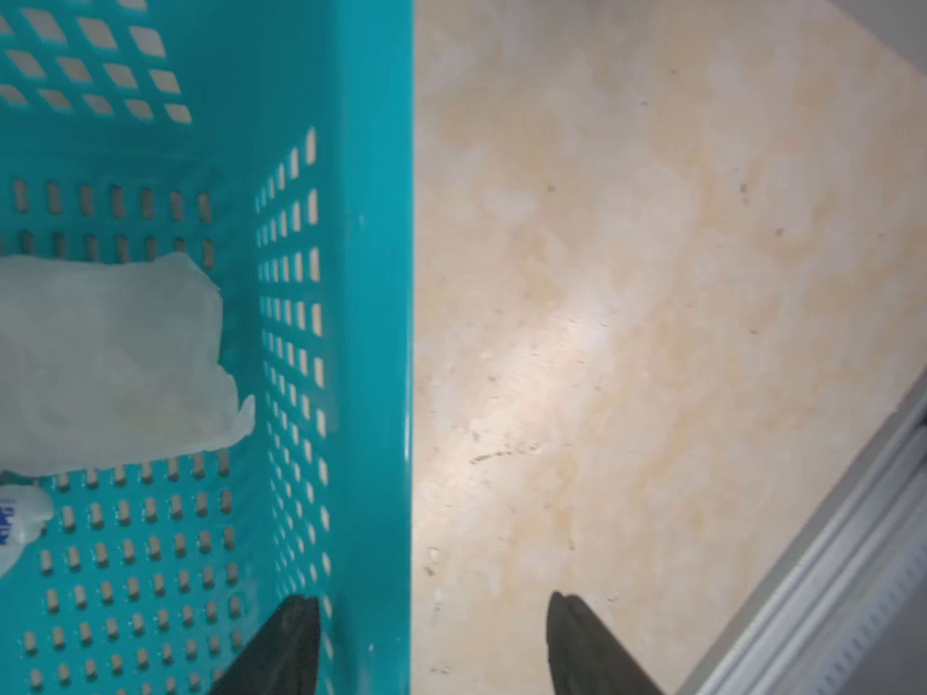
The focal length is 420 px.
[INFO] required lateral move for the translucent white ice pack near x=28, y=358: left
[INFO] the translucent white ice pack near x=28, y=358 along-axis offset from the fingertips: 44 mm
